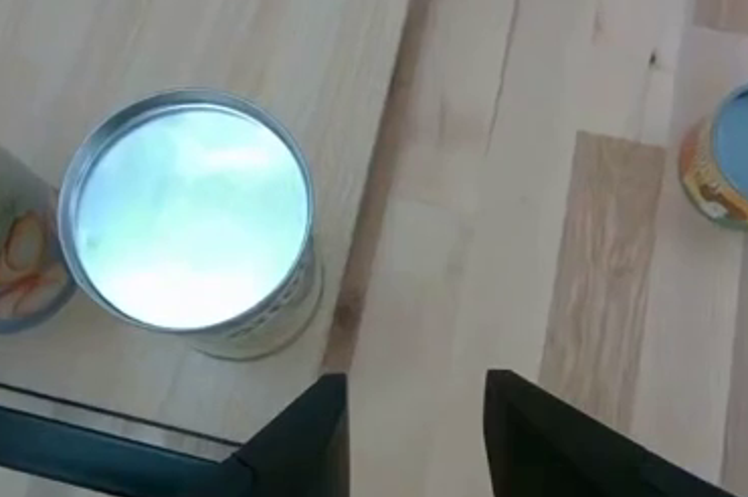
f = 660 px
**Question:** Would the silver lid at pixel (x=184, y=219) have to shift to the right or to the left to be centred horizontally in the shot?
**Answer:** right

**Question:** So the gripper opens to 4.8 inches. Is the silver lid narrow enough for it?
**Answer:** yes

